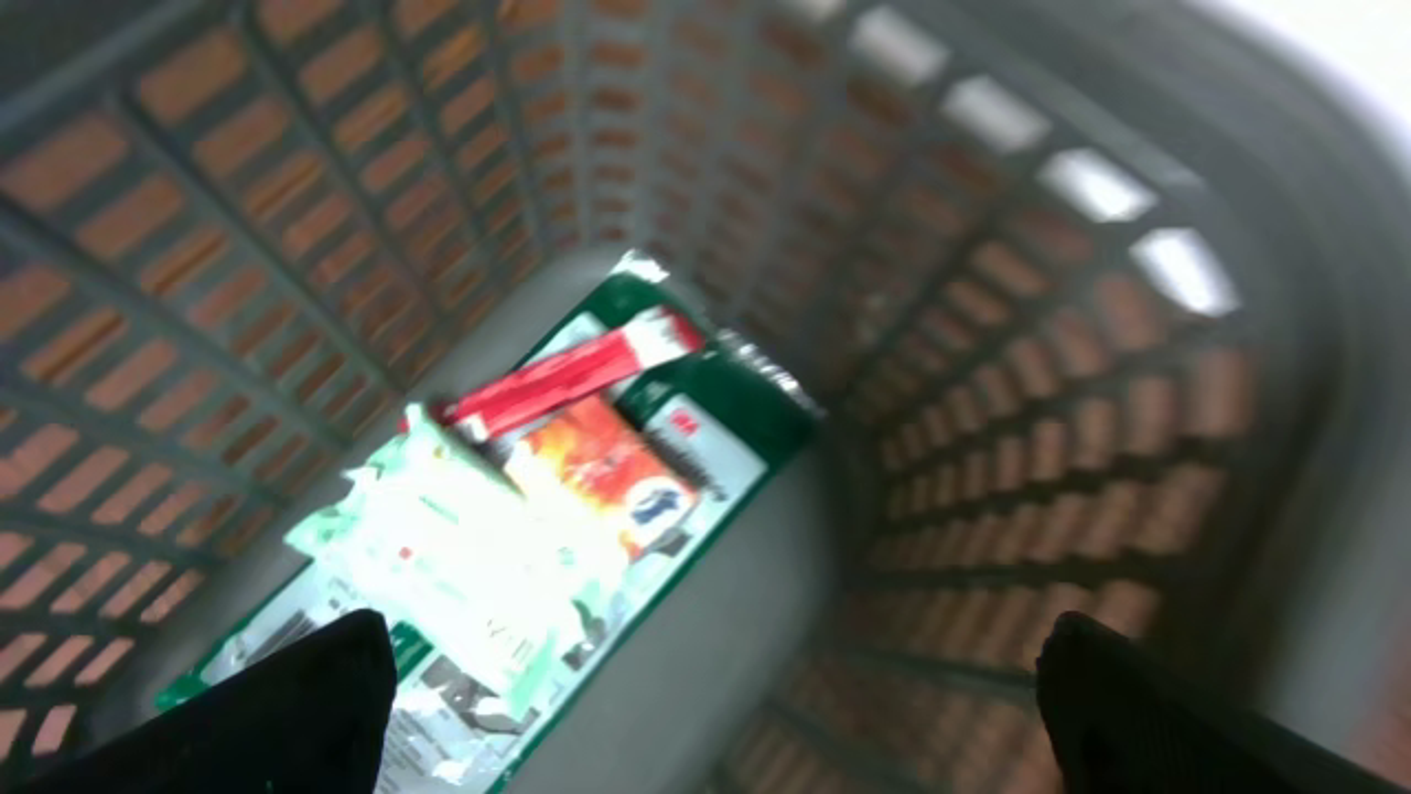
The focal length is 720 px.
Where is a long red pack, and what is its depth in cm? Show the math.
Position in the image: (658, 338)
Edges: (450, 425), (689, 322)
Span in the image = √((689 - 450)² + (425 - 322)²) = 260 px
Actual span ≈ 13.1 cm
Distance = focal length · actual span / span in the image = 720 · 13.1 / 260 = 36.3 cm
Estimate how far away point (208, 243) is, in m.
0.219
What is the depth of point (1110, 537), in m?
0.204
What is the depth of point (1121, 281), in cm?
21.3
